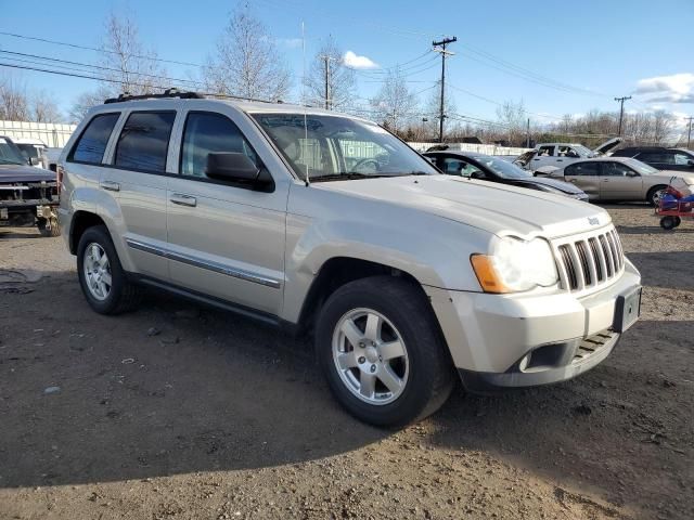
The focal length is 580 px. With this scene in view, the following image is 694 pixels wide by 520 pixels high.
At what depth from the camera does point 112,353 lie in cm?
457

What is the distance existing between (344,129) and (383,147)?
38 centimetres

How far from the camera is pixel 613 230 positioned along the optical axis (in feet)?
12.5

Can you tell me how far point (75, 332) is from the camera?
5.07 meters

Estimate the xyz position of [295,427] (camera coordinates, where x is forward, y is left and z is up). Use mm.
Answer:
(3426, 303, -985)

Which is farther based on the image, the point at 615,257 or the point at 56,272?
the point at 56,272

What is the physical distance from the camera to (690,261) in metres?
8.70

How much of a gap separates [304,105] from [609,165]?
14599 millimetres

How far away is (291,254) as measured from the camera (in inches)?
144

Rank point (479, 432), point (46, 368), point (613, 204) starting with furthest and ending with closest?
point (613, 204)
point (46, 368)
point (479, 432)

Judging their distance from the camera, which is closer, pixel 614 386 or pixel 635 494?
pixel 635 494

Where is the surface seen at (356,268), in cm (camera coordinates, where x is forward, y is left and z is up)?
(364, -6, -5)

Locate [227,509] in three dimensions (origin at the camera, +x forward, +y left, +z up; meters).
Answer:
(2.67, 0.55, -1.14)

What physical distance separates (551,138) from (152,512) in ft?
263

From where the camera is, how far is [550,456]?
3146 mm

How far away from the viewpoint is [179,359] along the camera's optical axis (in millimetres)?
4484

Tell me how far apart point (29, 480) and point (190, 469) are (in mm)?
768

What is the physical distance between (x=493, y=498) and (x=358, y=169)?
93.9 inches

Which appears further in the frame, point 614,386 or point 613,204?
point 613,204

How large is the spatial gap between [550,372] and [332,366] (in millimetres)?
1251

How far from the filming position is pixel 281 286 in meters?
3.75

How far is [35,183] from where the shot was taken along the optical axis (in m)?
10.4

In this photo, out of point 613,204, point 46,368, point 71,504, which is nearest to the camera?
point 71,504
